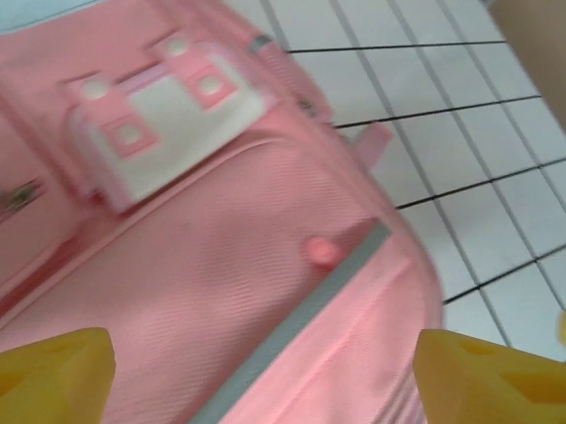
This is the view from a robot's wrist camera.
To centre the backpack at <153, 183> in the photo, should the backpack at <153, 183> be slid left or right, as seen from the camera?
A: left
B: right
B
On which side should I place a label so it sits over the backpack at <153, 183>, right or left?
A: right
B: left
B
